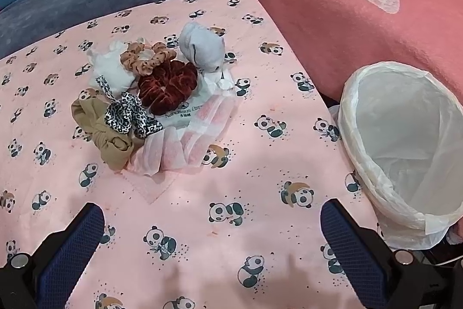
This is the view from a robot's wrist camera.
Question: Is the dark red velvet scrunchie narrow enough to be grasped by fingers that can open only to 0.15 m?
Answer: yep

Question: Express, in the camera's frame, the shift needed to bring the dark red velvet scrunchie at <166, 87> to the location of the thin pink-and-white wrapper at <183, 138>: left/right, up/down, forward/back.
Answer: right by 0.020 m, then down by 0.057 m, then back by 0.005 m

